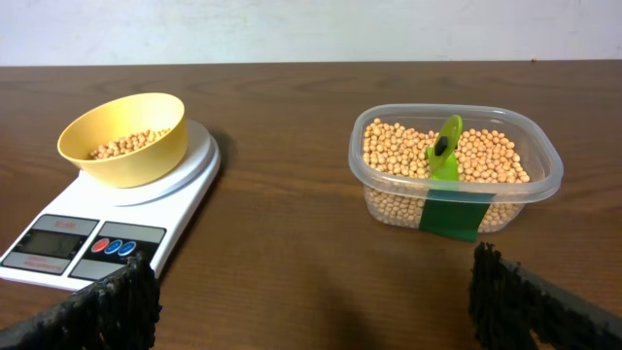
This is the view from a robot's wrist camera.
The left-right offset of the pale yellow bowl at (134, 113) with respect to the end effector is twenty centimetres left.
The left-right offset of the white scale at (102, 223) with respect to the end effector is nineteen centimetres left.
The remaining forward travel before the fingers are even with the white scale at (102, 223) is seventeen centimetres.
